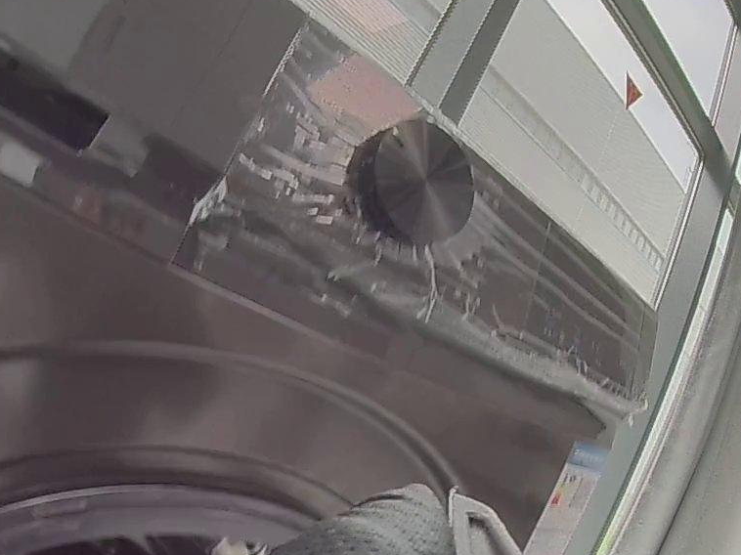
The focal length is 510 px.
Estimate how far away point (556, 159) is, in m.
1.526
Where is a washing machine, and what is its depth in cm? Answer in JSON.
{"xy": [46, 276], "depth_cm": 15.5}
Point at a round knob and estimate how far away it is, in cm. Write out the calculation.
Position in the image: (411, 176)
Edge pixels: (391, 128), (439, 240)
Apparent span = √((439 - 391)² + (240 - 128)²) = 122 px
True span ≈ 5.5 cm
Distance = focal length × true span / apparent span = 510 × 5.5 / 122 = 23.0 cm
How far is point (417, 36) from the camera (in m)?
1.208
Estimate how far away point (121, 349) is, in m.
0.176
